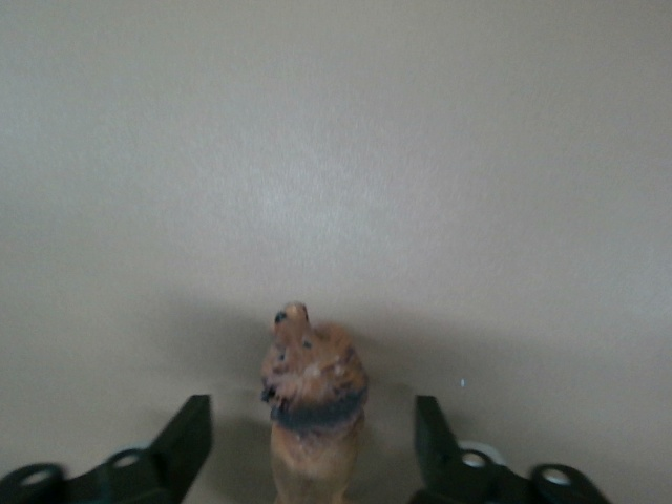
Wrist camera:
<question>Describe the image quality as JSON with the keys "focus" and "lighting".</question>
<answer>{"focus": "slightly soft", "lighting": "dim"}</answer>
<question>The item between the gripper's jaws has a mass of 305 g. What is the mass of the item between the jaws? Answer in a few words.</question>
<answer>305 g</answer>
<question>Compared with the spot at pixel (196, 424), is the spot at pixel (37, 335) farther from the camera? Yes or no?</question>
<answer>Yes</answer>
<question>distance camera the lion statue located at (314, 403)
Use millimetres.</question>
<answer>About 118 mm</answer>
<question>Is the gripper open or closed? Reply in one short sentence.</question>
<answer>The gripper is open.</answer>
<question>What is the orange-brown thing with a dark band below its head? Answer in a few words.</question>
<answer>An animal figurine</answer>
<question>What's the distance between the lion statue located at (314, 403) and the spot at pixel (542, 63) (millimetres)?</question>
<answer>About 177 mm</answer>
